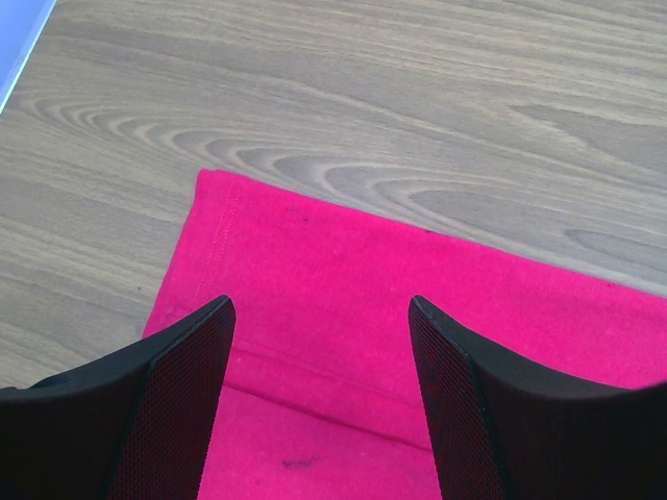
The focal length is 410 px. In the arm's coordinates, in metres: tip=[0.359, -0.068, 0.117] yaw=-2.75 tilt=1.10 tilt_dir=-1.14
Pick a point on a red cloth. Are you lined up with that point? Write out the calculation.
Red cloth: at (320, 421)
Going straight down, the gripper lands at: (341, 323)
Error right in the image: about -0.013 m
Error up in the image: about -0.056 m
Image right, in the arm's axes = (cos(yaw), sin(yaw)) = (cos(-2.75), sin(-2.75)) = (-0.924, -0.382)
Image up, in the arm's axes = (-sin(yaw), cos(yaw)) = (0.382, -0.924)
Move = error right * image right + error up * image up = -0.013 * (-0.924, -0.382) + (-0.056) * (0.382, -0.924) = (-0.009, 0.057) m
Goal = tip + move = (0.359, -0.068) + (-0.009, 0.057) = (0.350, -0.011) m
Length of the move = sqrt((-0.009)^2 + 0.057^2) = 0.058 m
Lined up (within 0.02 m)? 0.058 >= 0.02, so no
